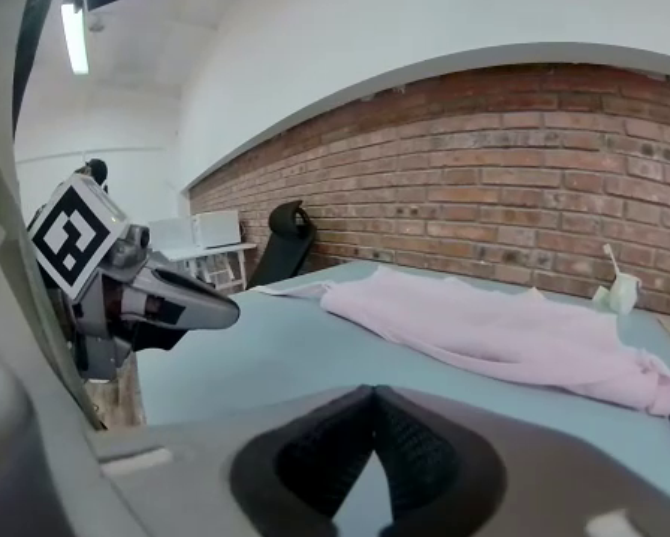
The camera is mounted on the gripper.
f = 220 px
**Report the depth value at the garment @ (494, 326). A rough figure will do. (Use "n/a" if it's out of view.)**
It's about 32 cm away.

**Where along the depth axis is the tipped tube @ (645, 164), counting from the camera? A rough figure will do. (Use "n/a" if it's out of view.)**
n/a

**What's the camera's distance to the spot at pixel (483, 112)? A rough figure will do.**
It's about 52 cm away.

